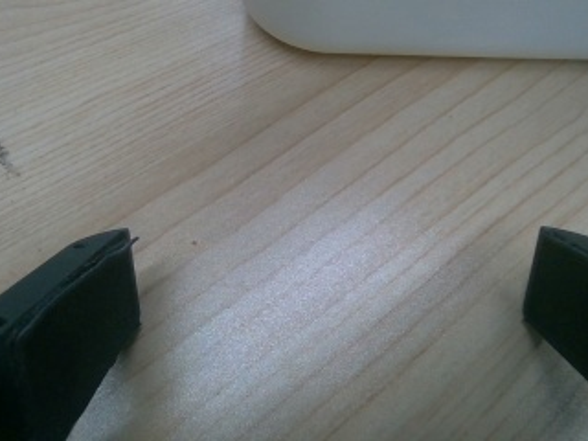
Q1. Report the depth value at pixel [340, 293]. [inches]
A1. 3.9 inches.

Q2. What distance separates pixel [226, 370] from the camera in inches?
A2. 3.6 inches.

Q3. Please report the distance between the lens and pixel [339, 381]. [inches]
A3. 3.5 inches.

Q4. Could you figure out which of pixel [269, 408] and pixel [33, 208] is farther away?
A4. Pixel [33, 208].

Q5. Which is farther from the spot the photo was taken from, pixel [392, 96] or pixel [484, 300]?
A5. Pixel [392, 96].

Q6. Tell me the distance between pixel [33, 208] and pixel [340, 293]. [inches]
A6. 3.4 inches.

